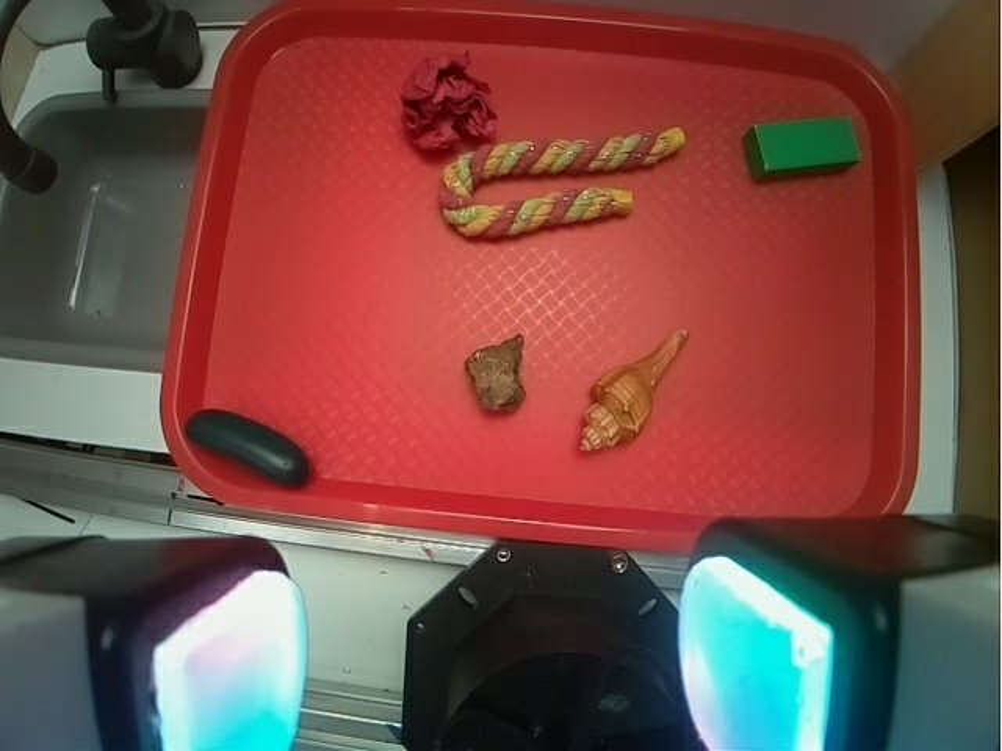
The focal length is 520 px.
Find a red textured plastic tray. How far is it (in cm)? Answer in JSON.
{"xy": [346, 360], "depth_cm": 28.4}
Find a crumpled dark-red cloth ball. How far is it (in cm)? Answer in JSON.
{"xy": [450, 102], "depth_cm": 27.7}
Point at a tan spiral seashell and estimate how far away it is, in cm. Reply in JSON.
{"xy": [630, 393], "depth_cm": 25.9}
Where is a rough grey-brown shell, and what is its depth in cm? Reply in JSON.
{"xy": [498, 374], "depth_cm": 26.6}
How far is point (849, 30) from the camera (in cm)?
26.5
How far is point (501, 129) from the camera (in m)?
0.291
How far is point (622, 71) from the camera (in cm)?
29.2
